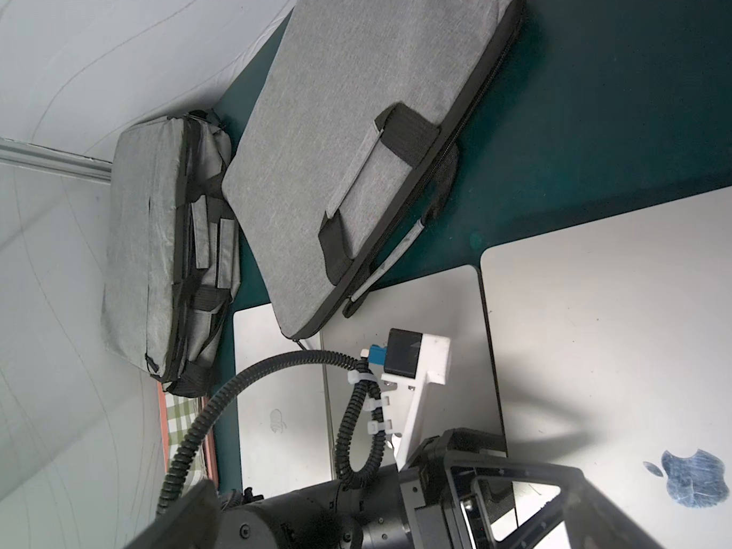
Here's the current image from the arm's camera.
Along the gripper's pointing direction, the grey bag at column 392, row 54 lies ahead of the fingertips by 0.337 m.
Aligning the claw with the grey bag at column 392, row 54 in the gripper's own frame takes 0.005 m right and 0.128 m up.
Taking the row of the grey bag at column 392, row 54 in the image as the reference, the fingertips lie below it.
